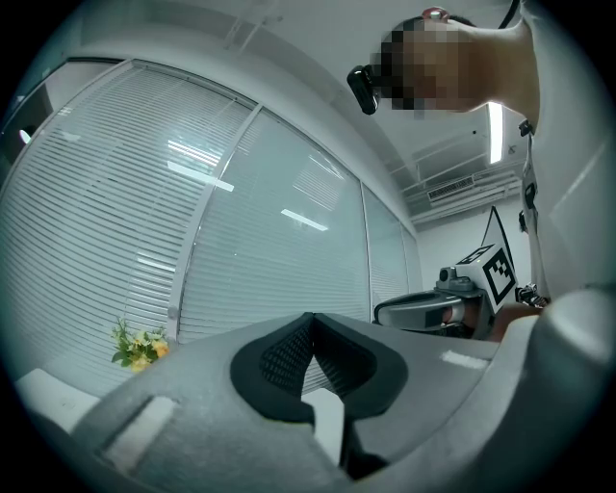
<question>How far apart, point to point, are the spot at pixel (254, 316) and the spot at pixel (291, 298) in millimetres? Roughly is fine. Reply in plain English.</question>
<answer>Around 174 mm, point to point.</answer>
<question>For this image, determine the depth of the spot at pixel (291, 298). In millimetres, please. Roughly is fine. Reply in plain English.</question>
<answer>That's 612 mm.</answer>
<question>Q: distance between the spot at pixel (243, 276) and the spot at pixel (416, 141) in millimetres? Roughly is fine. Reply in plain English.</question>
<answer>I'd say 2770 mm.</answer>
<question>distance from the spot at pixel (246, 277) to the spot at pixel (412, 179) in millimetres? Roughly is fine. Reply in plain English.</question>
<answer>Straight line: 3296 mm.</answer>
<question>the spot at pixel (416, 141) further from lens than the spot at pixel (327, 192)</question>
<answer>yes</answer>
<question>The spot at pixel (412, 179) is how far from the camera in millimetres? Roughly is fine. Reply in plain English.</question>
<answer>Depth: 2404 mm.</answer>
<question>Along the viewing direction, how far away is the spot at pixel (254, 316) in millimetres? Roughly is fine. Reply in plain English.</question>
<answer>It's about 499 mm away.</answer>
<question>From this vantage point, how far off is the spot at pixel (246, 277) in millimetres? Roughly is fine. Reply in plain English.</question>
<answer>517 mm, roughly.</answer>
